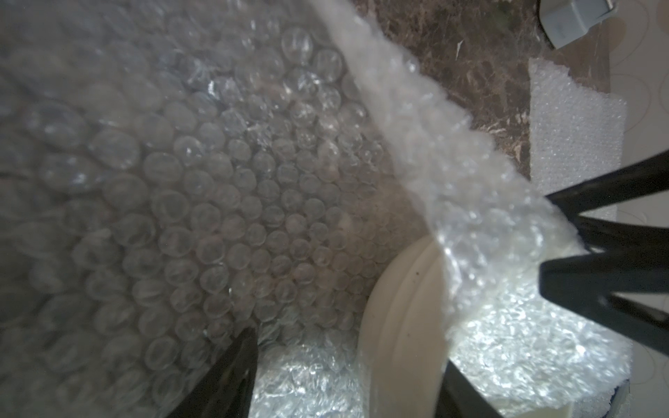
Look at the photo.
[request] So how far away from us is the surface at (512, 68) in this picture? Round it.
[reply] That's 21 centimeters.
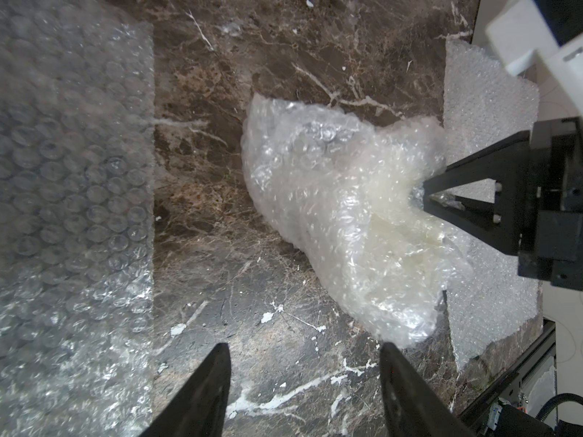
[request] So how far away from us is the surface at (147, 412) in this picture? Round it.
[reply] That's 16 centimeters.
